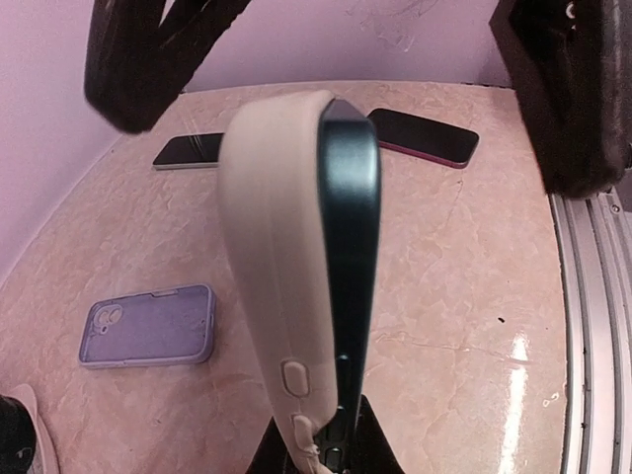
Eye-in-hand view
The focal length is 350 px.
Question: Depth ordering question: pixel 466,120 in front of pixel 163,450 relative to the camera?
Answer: no

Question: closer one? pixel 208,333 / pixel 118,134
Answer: pixel 208,333

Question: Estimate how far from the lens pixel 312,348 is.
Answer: 4.8 cm

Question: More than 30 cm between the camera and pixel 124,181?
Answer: yes

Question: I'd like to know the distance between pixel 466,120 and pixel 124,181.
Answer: 50.3 cm

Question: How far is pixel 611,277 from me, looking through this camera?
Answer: 23.2 cm

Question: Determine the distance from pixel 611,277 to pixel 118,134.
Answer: 81.8 cm

